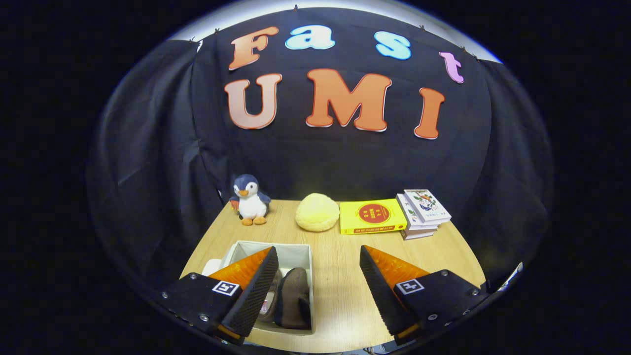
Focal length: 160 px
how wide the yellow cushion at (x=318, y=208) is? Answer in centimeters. 15.4 centimeters.
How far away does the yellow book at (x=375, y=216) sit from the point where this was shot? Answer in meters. 0.614 meters.
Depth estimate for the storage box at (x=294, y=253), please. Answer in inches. 14.2 inches.
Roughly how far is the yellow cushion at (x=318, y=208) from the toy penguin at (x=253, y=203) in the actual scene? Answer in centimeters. 26.1 centimeters.
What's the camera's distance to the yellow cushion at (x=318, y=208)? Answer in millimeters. 570 millimeters.
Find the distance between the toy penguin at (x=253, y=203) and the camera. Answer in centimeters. 59.6 centimeters.
